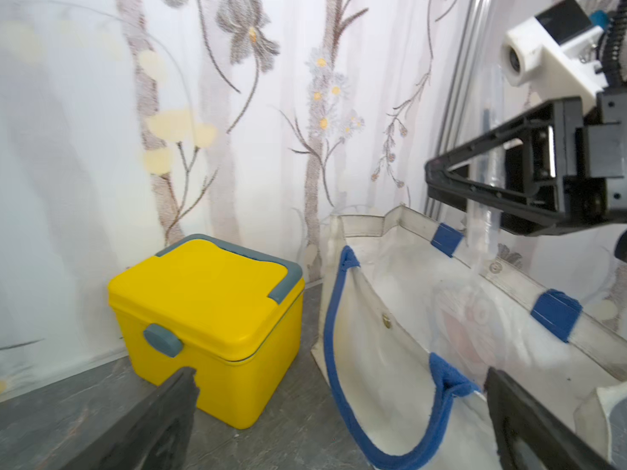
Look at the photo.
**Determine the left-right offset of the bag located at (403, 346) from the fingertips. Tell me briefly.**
About 50 millimeters right, I think.

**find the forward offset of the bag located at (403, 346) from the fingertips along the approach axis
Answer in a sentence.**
The bag located at (403, 346) is 99 millimeters ahead.

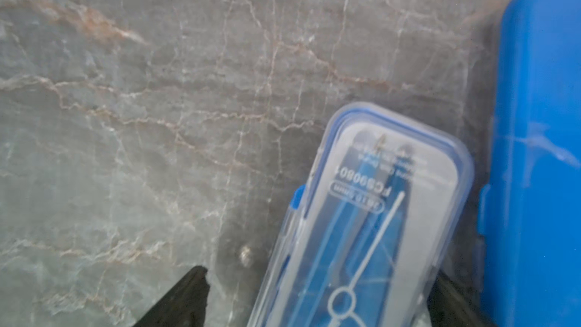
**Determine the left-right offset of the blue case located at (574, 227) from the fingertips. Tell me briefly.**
About 77 millimeters right, I think.

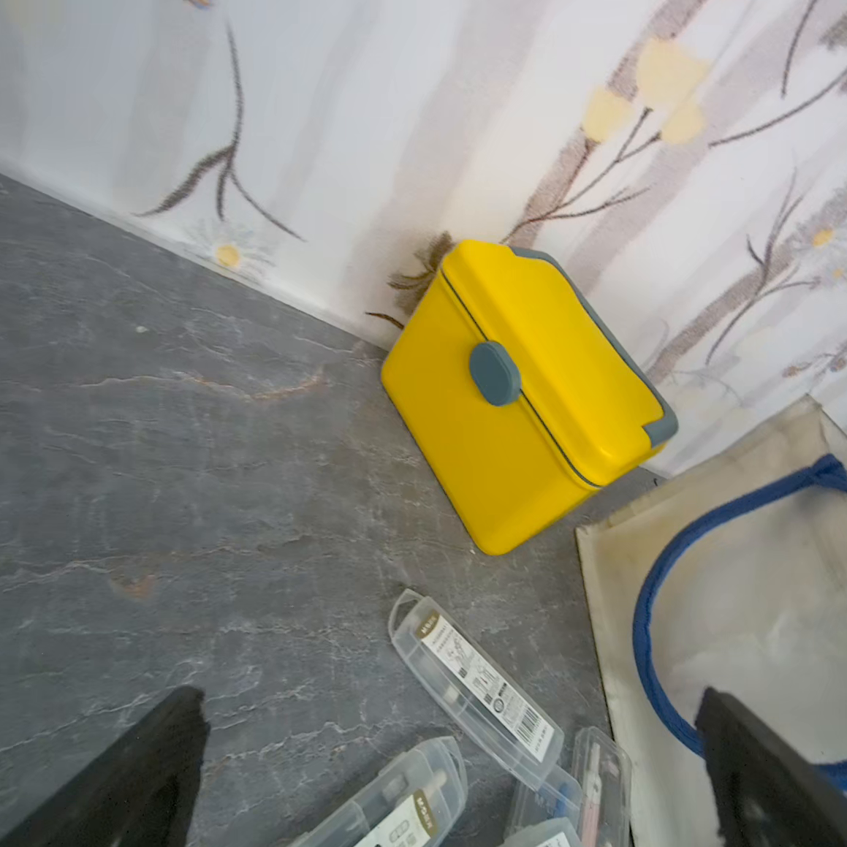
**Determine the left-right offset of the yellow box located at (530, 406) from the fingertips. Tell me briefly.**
About 56 millimeters right, I think.

